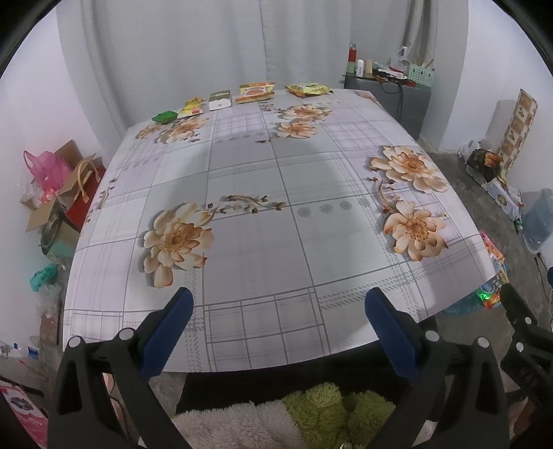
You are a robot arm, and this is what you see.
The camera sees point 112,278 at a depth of 197 mm.
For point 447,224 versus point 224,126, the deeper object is point 224,126.
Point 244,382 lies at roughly 152 mm from the camera.
